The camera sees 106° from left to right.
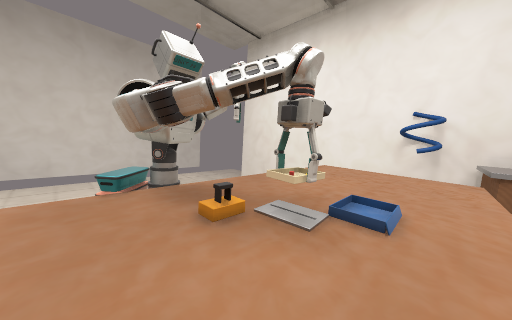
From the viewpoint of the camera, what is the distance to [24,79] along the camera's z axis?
359.9 cm

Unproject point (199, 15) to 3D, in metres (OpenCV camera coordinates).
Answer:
(-1.054, -2.694, 3.633)

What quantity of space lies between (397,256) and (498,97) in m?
2.96

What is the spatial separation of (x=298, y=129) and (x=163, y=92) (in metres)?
3.46

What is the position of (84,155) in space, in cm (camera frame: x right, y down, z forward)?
(-381.1, -10.0, 433.0)

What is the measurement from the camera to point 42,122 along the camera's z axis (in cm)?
382.2

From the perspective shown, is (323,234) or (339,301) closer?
(339,301)

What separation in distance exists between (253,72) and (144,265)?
16.44 inches

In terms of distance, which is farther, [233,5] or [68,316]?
[233,5]

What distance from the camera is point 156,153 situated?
0.99 m

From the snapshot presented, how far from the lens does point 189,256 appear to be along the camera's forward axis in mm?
313

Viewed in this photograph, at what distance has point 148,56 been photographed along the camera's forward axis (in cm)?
499.4

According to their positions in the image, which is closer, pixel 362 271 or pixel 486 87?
pixel 362 271

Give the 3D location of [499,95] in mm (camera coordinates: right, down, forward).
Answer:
(2543, -674, 2034)

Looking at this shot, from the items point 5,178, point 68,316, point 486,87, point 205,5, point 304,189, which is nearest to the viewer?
point 68,316

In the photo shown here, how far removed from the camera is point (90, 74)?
13.915ft

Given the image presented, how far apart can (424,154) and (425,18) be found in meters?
1.68

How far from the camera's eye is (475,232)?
47.0 cm

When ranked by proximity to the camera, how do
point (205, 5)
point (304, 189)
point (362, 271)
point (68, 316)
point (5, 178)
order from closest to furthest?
point (68, 316), point (362, 271), point (304, 189), point (205, 5), point (5, 178)

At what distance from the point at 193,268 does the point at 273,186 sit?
21.63 inches

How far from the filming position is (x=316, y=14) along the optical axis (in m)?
3.37

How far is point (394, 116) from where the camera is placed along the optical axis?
8.737 ft

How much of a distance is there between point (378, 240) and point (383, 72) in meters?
3.12
